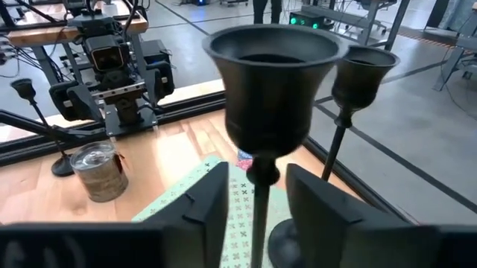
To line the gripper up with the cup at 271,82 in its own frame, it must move 4.5cm up.
